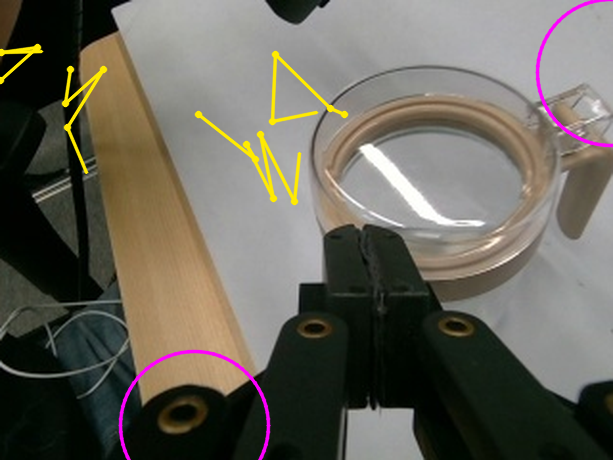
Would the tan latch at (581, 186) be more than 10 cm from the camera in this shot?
Yep
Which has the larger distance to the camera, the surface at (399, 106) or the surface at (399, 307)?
The surface at (399, 106) sits farther back.
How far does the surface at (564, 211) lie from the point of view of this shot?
The surface at (564, 211) sits about 18.2 cm away.
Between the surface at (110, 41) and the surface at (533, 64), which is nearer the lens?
The surface at (533, 64).
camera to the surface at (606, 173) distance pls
Close to 14.5 cm.
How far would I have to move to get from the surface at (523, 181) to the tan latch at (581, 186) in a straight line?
I'd say 4.7 cm.
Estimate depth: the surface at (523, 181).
The camera is 13.2 cm from the surface at (523, 181).
